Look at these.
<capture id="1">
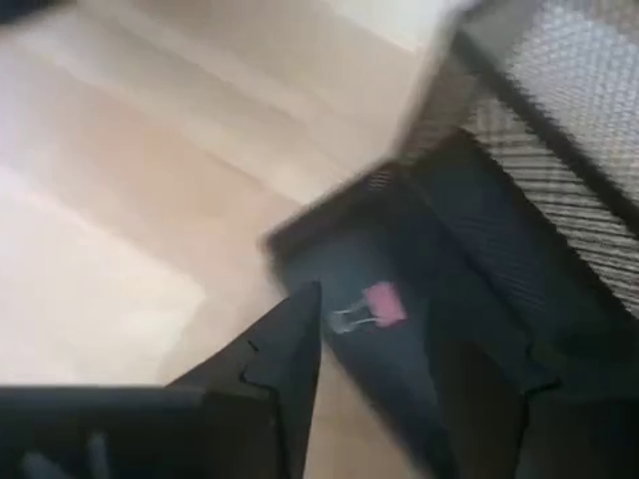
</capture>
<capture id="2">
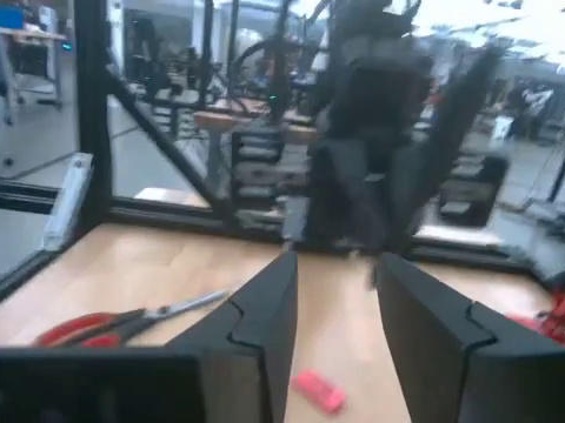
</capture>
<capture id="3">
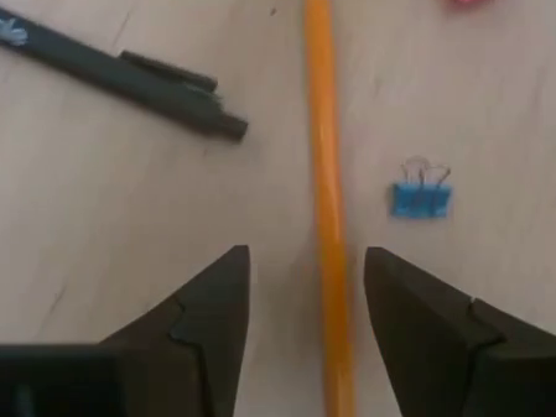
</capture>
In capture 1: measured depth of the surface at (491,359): 6.8 cm
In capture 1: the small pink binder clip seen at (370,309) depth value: 16.4 cm
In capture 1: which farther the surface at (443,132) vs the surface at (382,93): the surface at (382,93)
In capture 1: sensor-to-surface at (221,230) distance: 17.5 cm
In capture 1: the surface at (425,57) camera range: 20.6 cm
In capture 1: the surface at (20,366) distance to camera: 15.6 cm
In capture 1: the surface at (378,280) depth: 16.7 cm
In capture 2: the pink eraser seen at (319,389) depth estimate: 34.3 cm
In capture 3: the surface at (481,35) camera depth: 11.8 cm
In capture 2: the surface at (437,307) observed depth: 7.1 cm
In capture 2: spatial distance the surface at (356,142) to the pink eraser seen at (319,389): 23.0 cm
